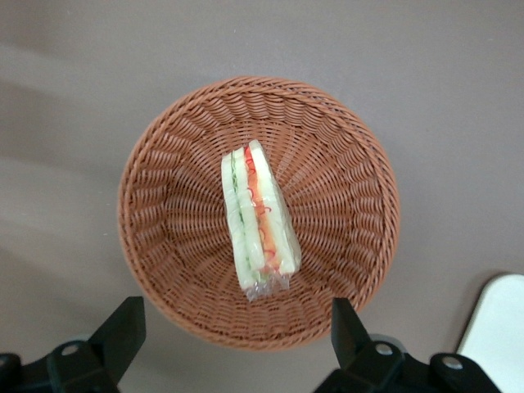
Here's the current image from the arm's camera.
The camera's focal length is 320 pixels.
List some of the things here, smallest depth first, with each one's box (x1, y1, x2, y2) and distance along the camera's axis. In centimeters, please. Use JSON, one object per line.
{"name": "wrapped sandwich", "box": [221, 140, 301, 300], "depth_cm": 26.8}
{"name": "brown wicker basket", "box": [119, 77, 400, 350], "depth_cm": 36.0}
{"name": "white plastic object", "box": [458, 274, 524, 393], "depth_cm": 39.9}

